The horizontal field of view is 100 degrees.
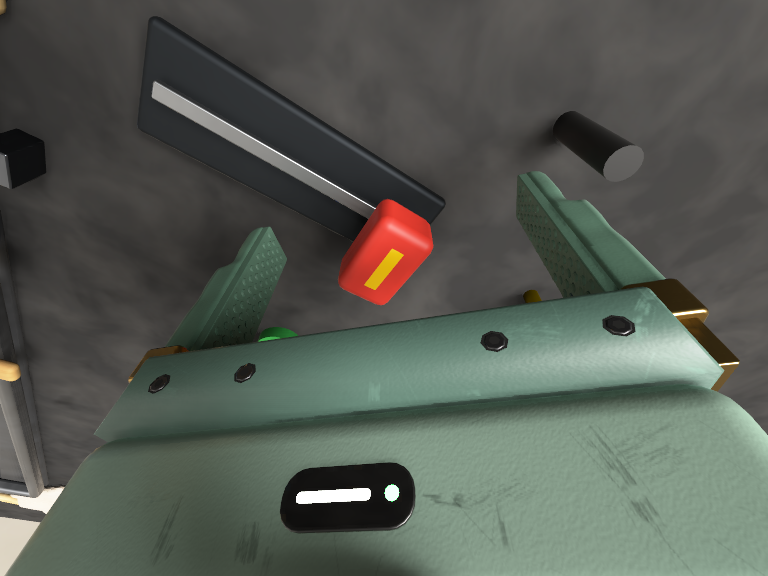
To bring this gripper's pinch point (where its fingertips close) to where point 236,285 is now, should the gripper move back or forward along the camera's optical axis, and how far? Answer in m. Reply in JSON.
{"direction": "back", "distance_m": 0.030}

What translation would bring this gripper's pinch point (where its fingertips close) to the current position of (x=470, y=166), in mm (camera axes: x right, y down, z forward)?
(42, -33, 20)

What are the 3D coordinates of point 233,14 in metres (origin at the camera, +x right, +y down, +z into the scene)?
(-0.061, -0.111, 0.131)

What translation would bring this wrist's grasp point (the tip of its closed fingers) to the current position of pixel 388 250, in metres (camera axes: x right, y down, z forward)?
(-0.001, 0.015, -0.012)

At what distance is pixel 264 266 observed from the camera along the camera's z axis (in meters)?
0.140

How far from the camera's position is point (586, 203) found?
0.107 metres

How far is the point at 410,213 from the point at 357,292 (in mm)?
44

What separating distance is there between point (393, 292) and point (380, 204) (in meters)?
0.041

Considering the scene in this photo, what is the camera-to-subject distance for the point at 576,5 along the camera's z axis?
0.127 metres

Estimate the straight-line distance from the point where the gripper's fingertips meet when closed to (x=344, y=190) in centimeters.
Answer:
3.5

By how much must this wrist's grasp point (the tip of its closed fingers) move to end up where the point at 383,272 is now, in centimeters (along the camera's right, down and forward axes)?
(-0.3, 2.4, -0.4)

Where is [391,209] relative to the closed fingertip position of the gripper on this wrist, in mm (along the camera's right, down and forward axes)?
(0, -2, -12)

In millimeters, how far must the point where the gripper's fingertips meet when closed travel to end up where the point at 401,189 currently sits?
30

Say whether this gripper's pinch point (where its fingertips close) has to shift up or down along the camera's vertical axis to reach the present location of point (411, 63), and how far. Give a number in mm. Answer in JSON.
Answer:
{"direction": "up", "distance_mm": 67}

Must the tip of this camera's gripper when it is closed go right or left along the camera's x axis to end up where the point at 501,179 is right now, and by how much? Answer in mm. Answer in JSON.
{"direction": "right", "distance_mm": 60}

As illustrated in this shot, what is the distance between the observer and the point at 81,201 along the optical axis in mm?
187

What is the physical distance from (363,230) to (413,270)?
29 mm

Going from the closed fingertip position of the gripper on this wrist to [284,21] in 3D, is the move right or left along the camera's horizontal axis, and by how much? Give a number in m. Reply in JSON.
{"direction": "left", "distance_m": 0.044}

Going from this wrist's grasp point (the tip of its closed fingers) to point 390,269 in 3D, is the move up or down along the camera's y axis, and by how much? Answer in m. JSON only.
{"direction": "down", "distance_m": 0.023}

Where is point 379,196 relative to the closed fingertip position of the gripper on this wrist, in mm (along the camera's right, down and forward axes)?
(-5, -18, 23)
